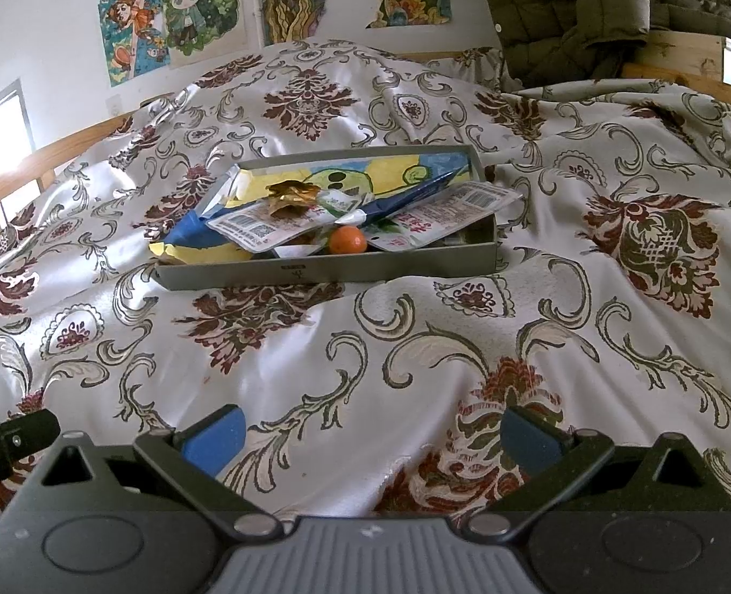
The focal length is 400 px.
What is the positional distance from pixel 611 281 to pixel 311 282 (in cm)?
26.8

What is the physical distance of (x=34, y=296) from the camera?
13.64 inches

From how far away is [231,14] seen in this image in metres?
0.907

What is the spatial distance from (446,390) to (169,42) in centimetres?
128.8

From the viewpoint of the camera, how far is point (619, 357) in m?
0.229

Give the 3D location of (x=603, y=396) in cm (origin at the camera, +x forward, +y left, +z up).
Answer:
(19.9, -14.0, -5.7)

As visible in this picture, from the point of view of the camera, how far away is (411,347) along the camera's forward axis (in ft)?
0.899

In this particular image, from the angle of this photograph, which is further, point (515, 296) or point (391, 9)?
point (391, 9)

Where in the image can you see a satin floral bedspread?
(529,315)

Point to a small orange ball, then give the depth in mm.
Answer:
[347, 239], 351 mm

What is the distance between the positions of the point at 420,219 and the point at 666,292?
23.7 cm

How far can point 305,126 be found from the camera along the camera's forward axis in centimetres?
61.2

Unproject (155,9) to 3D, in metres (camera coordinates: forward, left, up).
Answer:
(0.875, 0.659, 0.904)

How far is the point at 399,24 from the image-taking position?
36.63 inches

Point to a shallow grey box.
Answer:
(395, 267)

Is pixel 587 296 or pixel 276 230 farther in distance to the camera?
pixel 276 230

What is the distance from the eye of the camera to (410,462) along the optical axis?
20.3 centimetres

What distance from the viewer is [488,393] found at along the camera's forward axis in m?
0.230

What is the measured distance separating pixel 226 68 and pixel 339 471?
0.919 meters

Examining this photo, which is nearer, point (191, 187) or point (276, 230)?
point (276, 230)

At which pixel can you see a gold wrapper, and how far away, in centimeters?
[292, 194], 43.6 centimeters
